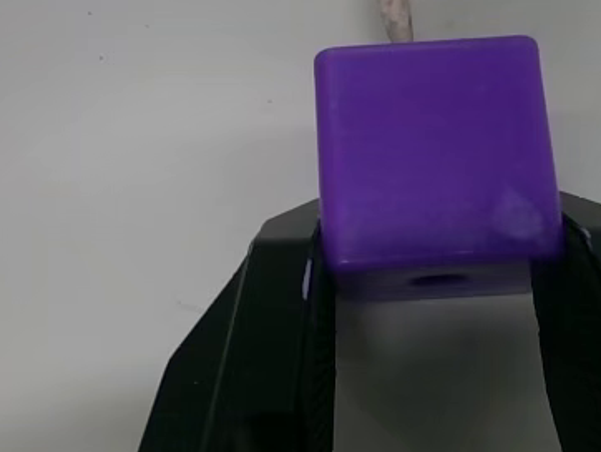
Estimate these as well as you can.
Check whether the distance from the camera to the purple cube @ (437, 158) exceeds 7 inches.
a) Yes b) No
b) No
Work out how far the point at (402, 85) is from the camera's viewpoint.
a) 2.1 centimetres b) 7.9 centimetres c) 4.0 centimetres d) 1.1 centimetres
b) 7.9 centimetres
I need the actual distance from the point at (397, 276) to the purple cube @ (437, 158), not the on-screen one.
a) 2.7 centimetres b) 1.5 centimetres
b) 1.5 centimetres
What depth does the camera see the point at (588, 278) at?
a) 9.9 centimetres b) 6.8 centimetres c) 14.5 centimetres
b) 6.8 centimetres
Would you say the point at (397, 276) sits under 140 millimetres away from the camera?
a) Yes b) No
a) Yes
